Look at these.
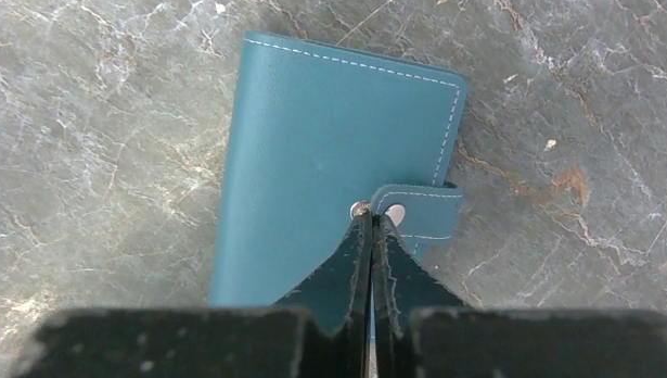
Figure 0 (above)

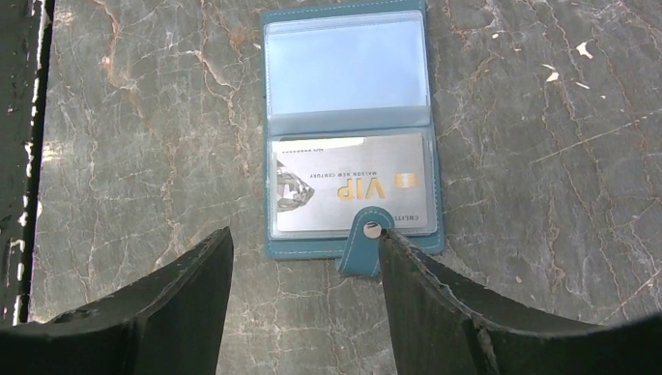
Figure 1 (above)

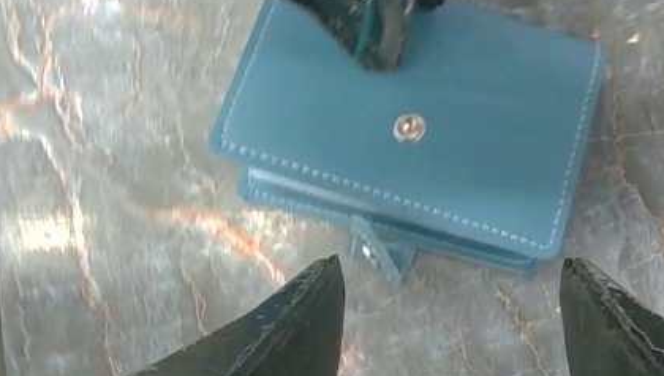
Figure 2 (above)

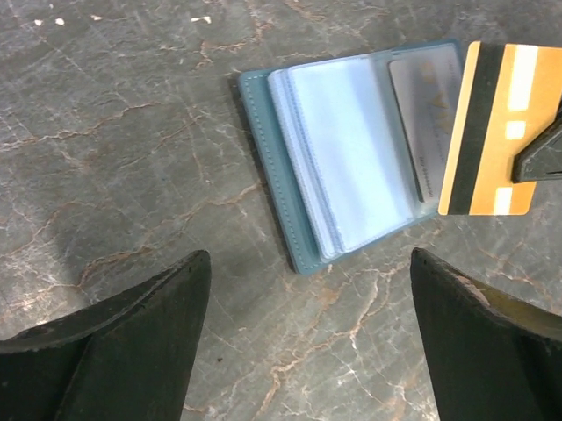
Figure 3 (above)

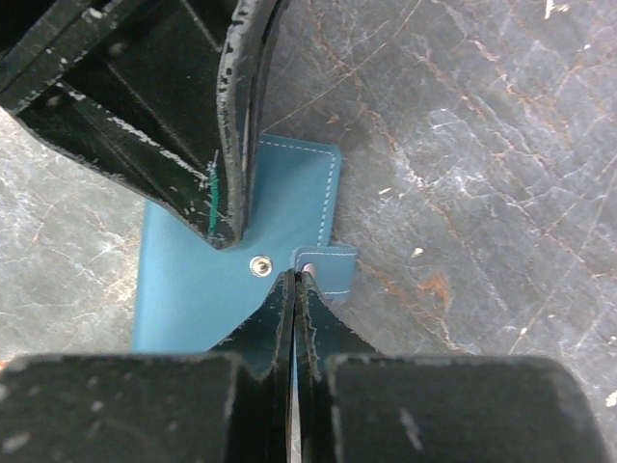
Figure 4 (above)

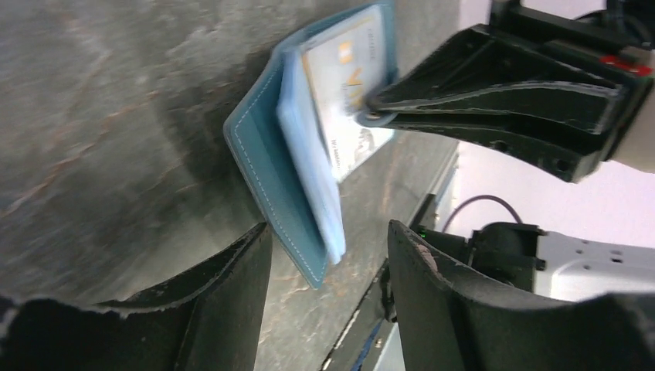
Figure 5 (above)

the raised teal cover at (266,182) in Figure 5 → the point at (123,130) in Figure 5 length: 0.052 meters
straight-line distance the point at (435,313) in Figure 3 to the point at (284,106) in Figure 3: 0.115 meters
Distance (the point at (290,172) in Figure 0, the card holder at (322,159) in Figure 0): 0.012 meters
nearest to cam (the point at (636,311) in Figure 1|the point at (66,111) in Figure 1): the point at (636,311) in Figure 1
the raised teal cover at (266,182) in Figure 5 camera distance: 0.134 meters
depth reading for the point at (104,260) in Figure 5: 0.111 meters
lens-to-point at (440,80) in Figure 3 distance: 0.226 meters
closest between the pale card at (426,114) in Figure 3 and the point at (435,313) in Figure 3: the point at (435,313) in Figure 3
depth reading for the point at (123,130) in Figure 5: 0.110 meters
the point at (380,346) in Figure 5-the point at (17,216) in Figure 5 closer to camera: the point at (17,216) in Figure 5
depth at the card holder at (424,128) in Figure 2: 0.196 meters
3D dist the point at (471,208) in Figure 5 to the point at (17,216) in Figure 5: 0.744 meters
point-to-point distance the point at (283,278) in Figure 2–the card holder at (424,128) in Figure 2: 0.077 meters
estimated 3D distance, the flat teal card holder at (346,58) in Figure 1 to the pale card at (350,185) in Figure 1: 0.076 meters
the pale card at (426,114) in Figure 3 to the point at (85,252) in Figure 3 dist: 0.191 meters
